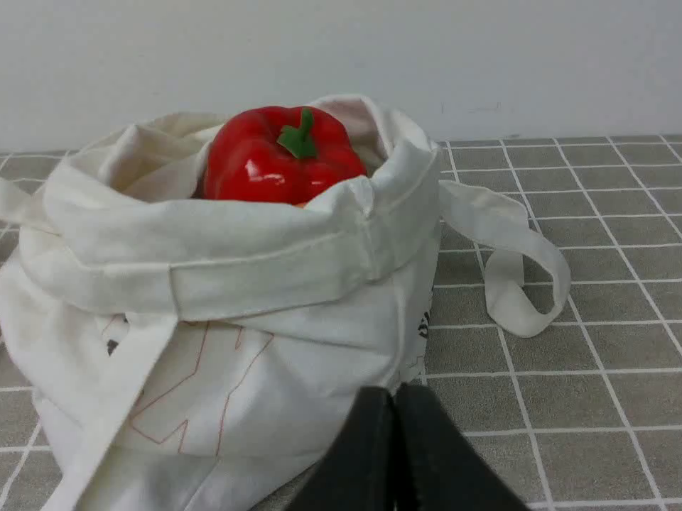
Operator: What is the direct line distance between the spot at pixel [251, 251] and the spot at pixel [470, 358], in inches?
Robot: ~6.7 inches
Operator: What is the direct line distance between the spot at pixel [595, 326] and the spot at pixel [116, 248], in inches?
Robot: ~10.5 inches
Operator: What is the direct line distance between the spot at pixel [531, 277] and the spot at pixel [121, 428], in inches?
Robot: ~10.5 inches
